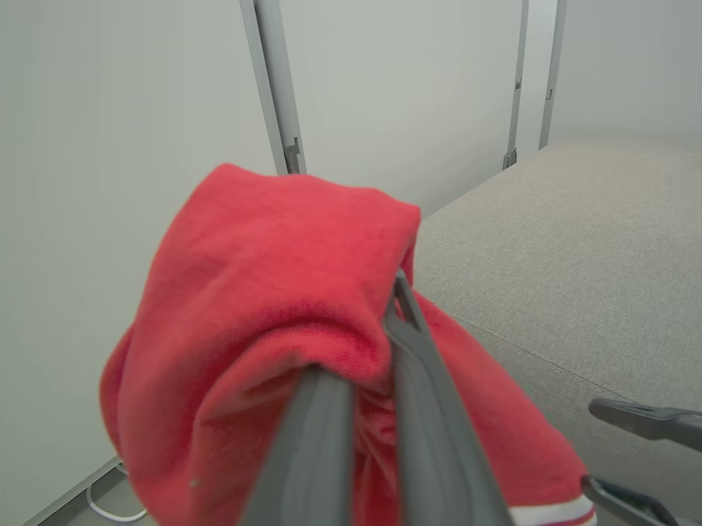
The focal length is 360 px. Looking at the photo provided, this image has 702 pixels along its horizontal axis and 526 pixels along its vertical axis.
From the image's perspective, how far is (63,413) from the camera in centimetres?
58.1

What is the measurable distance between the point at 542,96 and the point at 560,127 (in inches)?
5.39

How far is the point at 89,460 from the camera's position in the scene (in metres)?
0.631

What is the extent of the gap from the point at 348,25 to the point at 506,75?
811 mm

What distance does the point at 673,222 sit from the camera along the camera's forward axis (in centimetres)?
52.2

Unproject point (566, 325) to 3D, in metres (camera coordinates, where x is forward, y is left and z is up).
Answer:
(0.394, -0.251, -0.073)

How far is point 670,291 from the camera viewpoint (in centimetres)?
40.0

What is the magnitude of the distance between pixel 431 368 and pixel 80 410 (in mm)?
724

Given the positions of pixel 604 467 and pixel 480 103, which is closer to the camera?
pixel 604 467

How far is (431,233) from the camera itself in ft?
2.019

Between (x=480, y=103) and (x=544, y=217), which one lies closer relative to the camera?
(x=544, y=217)

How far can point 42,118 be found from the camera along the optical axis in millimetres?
456

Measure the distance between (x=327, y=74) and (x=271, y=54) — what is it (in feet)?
0.430

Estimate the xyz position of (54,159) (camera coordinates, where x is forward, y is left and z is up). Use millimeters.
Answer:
(478, 387, 135)

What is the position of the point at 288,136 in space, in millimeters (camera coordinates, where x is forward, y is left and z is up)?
(722, 125, 257)

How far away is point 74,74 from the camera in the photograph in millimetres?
464

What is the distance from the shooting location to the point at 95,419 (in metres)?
0.620

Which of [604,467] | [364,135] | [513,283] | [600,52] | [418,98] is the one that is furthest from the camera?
[600,52]

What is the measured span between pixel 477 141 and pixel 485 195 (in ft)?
2.103

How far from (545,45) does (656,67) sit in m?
0.373

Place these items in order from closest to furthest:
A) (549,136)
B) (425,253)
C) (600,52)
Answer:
(425,253)
(600,52)
(549,136)

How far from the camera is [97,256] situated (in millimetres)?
550

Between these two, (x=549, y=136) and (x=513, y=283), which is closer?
(x=513, y=283)
